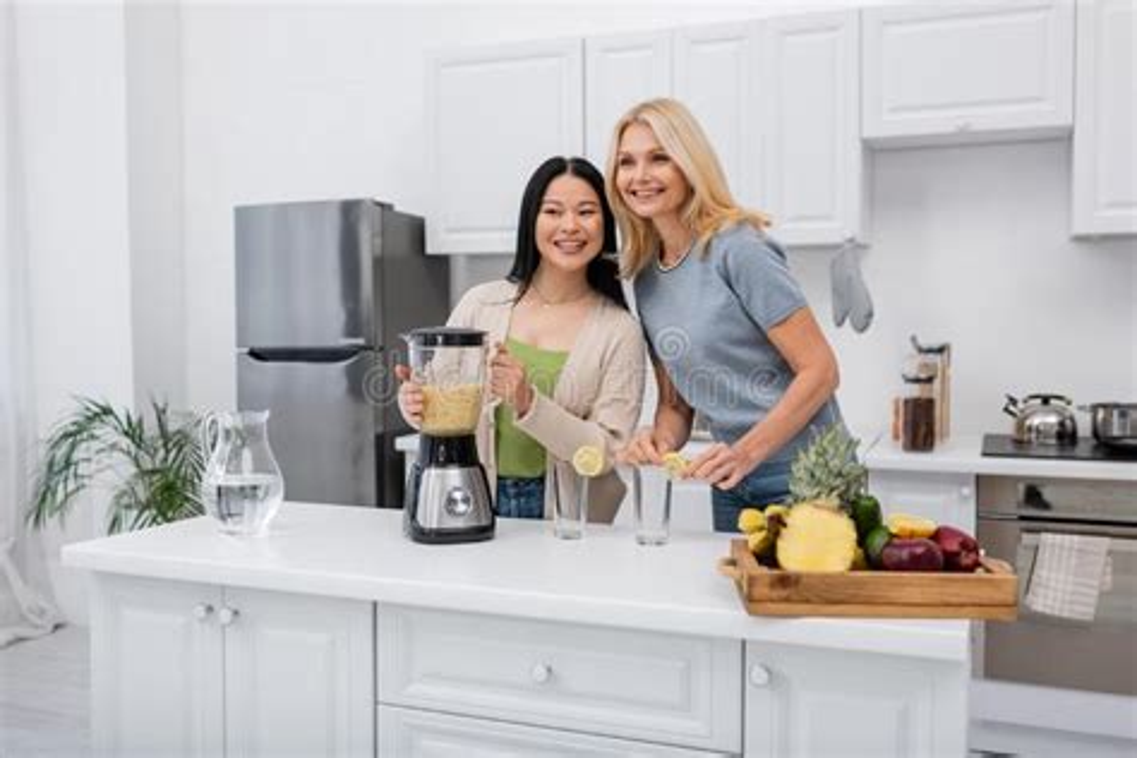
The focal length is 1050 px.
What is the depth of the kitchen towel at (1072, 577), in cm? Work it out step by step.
Edges: (1068, 534), (1068, 620)
Real size: about 23.6 cm
Size in the image = 620 - 534 = 86 px
Depth = focal length * real size / size in the image = 1050 * 23.6 / 86 = 288.1 cm
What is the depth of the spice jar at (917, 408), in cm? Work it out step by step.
Edges: (918, 375), (917, 452)
Real size: about 22.9 cm
Size in the image = sqrt((918 - 917)^2 + (452 - 375)^2) = 77 px
Depth = focal length * real size / size in the image = 1050 * 22.9 / 77 = 312.3 cm
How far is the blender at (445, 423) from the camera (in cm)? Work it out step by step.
Edges: (451, 327), (449, 544)
Real size: about 36.9 cm
Size in the image = sqrt((451 - 449)^2 + (544 - 327)^2) = 217 px
Depth = focal length * real size / size in the image = 1050 * 36.9 / 217 = 178.5 cm
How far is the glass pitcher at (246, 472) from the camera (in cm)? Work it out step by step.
Edges: (241, 411), (242, 534)
Real size: about 21.5 cm
Size in the image = sqrt((242 - 241)^2 + (534 - 411)^2) = 123 px
Depth = focal length * real size / size in the image = 1050 * 21.5 / 123 = 183.5 cm
